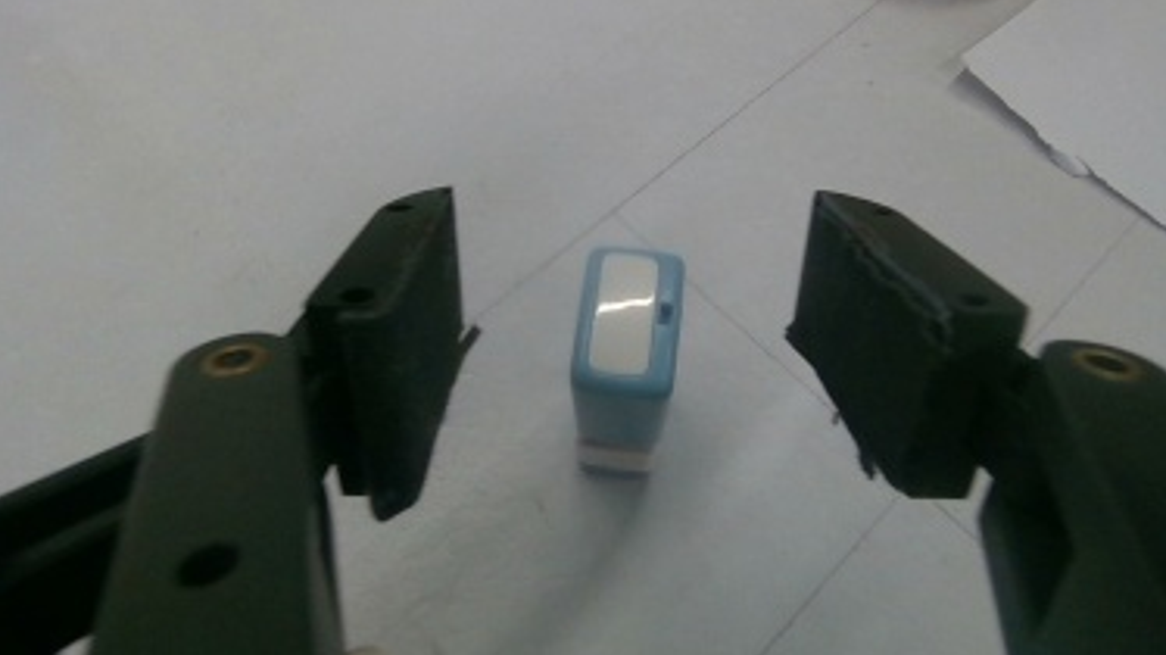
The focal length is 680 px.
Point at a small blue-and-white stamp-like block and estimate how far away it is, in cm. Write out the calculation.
Position in the image: (628, 316)
Opposite edges: (576, 355), (675, 366)
Size in pixels = sqrt((675 - 576)^2 + (366 - 355)^2) = 100 px
True size: about 1.4 cm
Distance from the camera = focal length * true size / size in pixels = 680 * 1.4 / 100 = 9.5 cm
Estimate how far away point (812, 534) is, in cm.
13.9
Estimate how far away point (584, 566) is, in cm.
13.7
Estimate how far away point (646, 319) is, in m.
0.094
